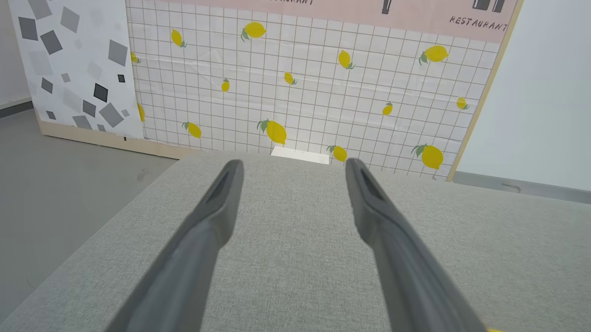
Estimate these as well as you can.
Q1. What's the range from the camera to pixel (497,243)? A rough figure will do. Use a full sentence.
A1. In this image, the depth of pixel (497,243) is roughly 0.33 m.

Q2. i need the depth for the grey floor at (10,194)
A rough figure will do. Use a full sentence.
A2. The grey floor at (10,194) sits 0.85 m from the camera.

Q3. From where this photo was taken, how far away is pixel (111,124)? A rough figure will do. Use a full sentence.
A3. The distance from the camera to pixel (111,124) is 1.05 m.

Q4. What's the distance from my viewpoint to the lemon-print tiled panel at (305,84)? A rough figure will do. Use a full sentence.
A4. The distance from the camera to the lemon-print tiled panel at (305,84) is 0.89 m.

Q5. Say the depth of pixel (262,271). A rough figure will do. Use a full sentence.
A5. The scene depth at pixel (262,271) is 0.26 m.

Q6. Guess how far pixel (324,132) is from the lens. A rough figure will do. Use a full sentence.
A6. The distance from the camera to pixel (324,132) is 0.97 m.

